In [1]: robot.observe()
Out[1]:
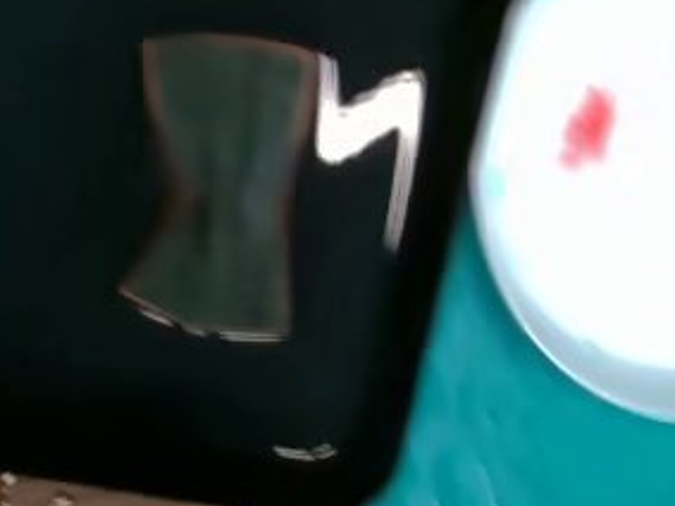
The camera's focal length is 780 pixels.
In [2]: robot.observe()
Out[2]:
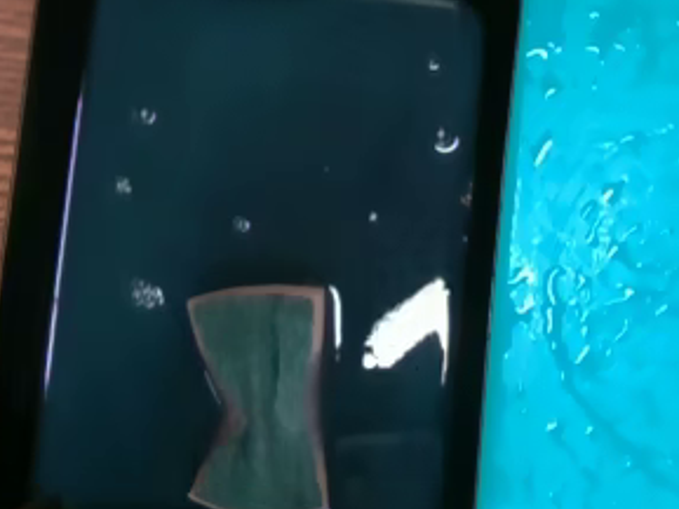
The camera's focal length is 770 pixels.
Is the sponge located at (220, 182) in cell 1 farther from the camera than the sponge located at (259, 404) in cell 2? No.
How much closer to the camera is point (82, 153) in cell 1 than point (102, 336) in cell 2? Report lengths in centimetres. 7.9 cm.
